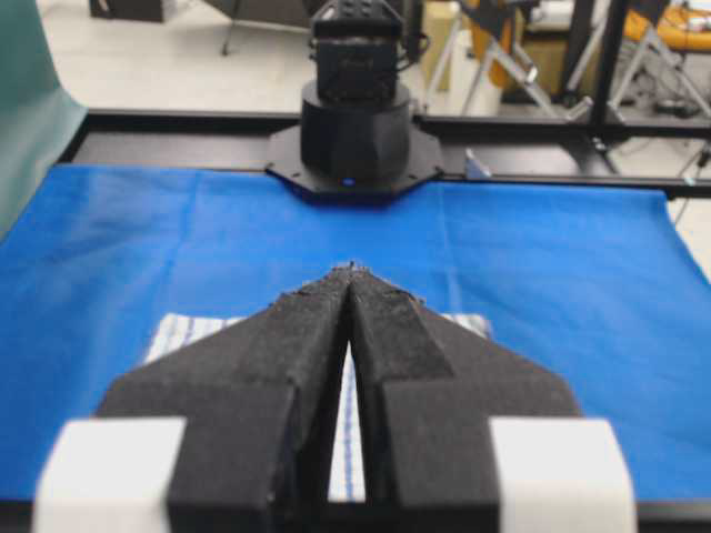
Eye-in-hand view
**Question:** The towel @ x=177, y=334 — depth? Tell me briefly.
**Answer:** Roughly 14.3cm from the viewpoint.

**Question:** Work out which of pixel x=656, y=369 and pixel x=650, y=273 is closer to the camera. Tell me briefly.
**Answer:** Pixel x=656, y=369, it seems.

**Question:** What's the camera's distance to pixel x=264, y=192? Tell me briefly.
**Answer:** Depth: 76.2cm.

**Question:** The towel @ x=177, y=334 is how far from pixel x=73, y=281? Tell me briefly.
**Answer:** Close to 51.4cm.

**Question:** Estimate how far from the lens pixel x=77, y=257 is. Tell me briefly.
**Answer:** It's roughly 64.4cm from the lens.

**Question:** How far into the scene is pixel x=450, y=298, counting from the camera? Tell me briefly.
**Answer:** About 62.0cm.

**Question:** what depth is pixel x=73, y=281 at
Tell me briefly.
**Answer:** About 61.5cm from the camera.

